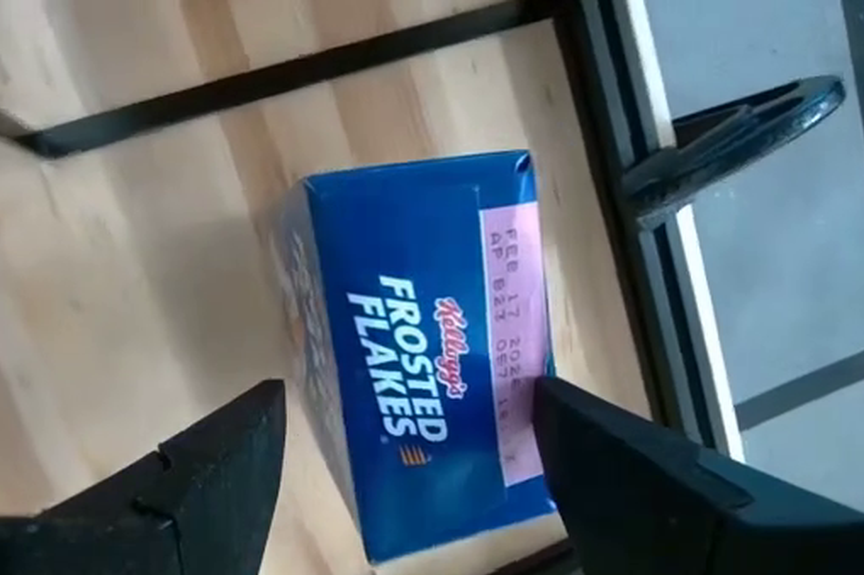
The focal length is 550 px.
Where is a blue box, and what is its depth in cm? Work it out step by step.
Pixel: (430, 346)
Endpoints: (400, 163), (446, 543)
Apparent size = sqrt((446 - 400)^2 + (543 - 163)^2) = 383 px
Actual size ≈ 6.6 cm
Distance from the camera = focal length * actual size / apparent size = 550 * 6.6 / 383 = 9.5 cm
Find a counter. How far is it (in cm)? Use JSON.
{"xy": [12, 340], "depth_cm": 19.3}
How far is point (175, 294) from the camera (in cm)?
20.2
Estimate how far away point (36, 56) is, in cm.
18.6
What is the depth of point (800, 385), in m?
1.033
